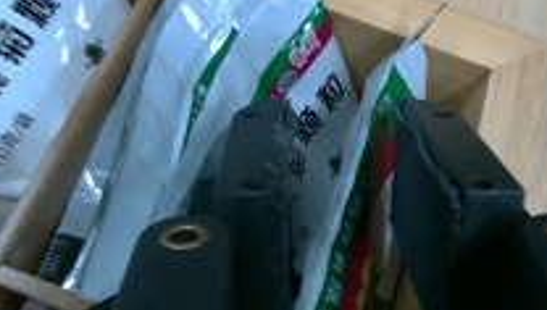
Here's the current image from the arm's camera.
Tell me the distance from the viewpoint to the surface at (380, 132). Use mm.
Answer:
about 98 millimetres
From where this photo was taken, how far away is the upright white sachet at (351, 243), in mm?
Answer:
about 91 millimetres
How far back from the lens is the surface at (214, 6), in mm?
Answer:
about 109 millimetres
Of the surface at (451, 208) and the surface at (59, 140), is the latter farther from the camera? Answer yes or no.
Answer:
yes
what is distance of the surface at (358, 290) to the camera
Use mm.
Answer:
about 95 millimetres
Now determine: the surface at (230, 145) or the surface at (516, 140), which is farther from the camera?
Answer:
the surface at (516, 140)
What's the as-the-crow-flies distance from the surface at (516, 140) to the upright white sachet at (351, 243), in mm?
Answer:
about 41 millimetres
